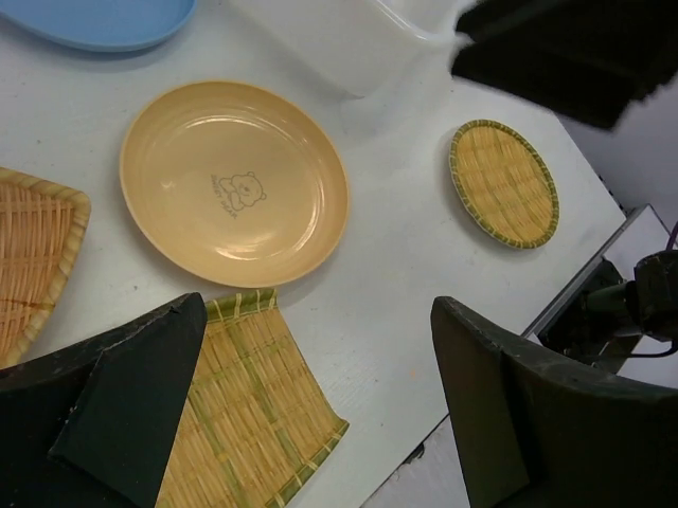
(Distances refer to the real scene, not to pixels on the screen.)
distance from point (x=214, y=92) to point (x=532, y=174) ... 42.4 cm
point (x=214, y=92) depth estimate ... 38.0 cm
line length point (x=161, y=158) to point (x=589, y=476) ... 36.0 cm
